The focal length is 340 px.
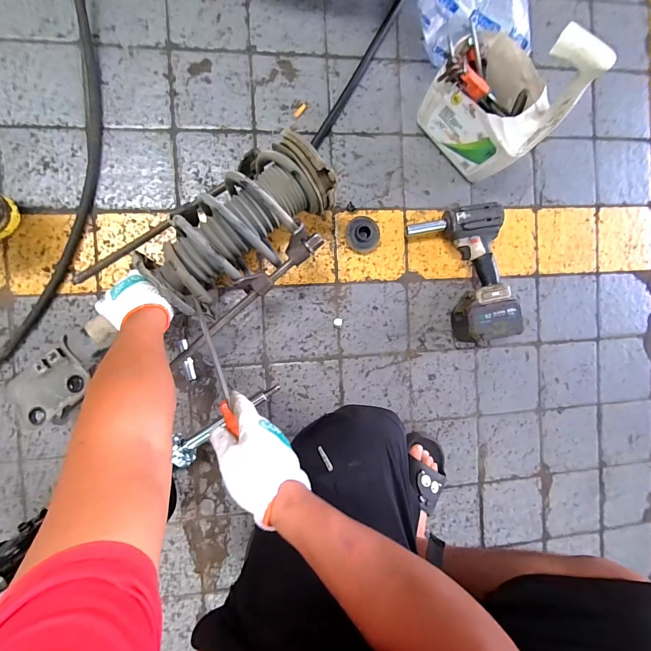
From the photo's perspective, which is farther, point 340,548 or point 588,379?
point 588,379

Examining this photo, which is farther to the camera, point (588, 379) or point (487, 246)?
point (588, 379)

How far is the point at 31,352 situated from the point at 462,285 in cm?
87.3

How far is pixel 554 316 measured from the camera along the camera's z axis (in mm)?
791

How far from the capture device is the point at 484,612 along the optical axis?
28.8 centimetres

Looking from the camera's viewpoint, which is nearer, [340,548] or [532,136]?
[340,548]

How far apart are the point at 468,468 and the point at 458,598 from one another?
52.5 centimetres

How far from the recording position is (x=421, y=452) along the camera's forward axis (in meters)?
0.716

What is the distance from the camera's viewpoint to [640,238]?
33.00 inches

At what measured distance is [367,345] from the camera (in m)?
0.726

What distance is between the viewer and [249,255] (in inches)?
27.03

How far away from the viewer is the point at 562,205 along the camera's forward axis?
0.808m

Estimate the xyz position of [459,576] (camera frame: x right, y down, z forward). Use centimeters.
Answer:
(18.5, 34.8, 47.2)

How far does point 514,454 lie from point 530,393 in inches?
5.62

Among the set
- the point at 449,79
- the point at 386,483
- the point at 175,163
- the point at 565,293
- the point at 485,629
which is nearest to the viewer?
the point at 485,629

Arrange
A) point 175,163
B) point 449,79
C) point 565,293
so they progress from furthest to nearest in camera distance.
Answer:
point 565,293
point 175,163
point 449,79

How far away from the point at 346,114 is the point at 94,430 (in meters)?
0.723

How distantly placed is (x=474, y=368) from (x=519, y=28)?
685mm

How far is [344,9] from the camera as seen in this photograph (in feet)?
2.366

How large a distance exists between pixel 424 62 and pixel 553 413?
83.6cm

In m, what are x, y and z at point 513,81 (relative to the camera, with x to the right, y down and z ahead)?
(0.357, -0.464, 0.656)

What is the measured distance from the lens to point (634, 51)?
33.36 inches

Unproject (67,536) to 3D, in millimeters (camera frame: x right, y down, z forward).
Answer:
(-171, 139, 223)
